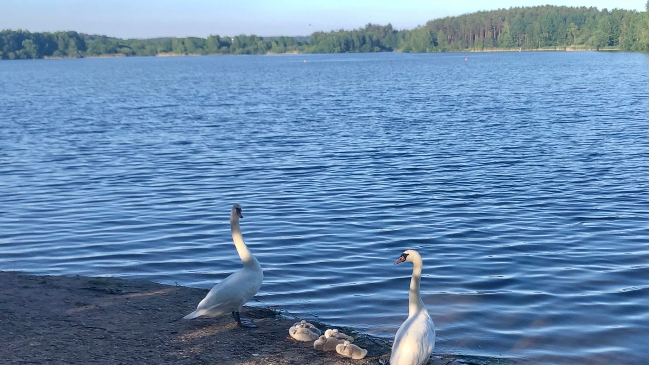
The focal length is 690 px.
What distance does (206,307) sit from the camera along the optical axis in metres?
7.53

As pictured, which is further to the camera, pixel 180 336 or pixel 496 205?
pixel 496 205

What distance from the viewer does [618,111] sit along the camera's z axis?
35906 mm

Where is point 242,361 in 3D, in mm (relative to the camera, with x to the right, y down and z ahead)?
(-791, 1724, 6703)

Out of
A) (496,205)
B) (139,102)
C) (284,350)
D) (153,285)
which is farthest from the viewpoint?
(139,102)

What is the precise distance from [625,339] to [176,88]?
64.3m

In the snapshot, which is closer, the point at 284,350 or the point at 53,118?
the point at 284,350

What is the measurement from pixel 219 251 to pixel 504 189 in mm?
8464

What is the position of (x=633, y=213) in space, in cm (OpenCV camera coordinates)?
(663, 67, 1491)

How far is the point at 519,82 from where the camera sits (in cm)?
6362

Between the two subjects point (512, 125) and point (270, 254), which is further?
point (512, 125)

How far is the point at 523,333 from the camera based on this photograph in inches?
337

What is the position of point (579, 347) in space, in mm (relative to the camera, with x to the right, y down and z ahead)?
(3014, 1954, 8211)

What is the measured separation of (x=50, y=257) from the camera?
466 inches

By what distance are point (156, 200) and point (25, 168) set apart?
294 inches

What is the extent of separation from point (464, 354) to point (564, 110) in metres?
32.2

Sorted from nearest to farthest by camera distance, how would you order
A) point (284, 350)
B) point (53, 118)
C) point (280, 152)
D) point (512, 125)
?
point (284, 350)
point (280, 152)
point (512, 125)
point (53, 118)

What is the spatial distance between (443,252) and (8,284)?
692 centimetres

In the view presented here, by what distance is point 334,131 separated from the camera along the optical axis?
3125cm

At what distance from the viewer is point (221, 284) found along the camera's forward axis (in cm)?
779

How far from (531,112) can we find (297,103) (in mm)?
16599

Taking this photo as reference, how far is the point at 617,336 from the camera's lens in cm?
853

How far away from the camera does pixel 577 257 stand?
11.8 m
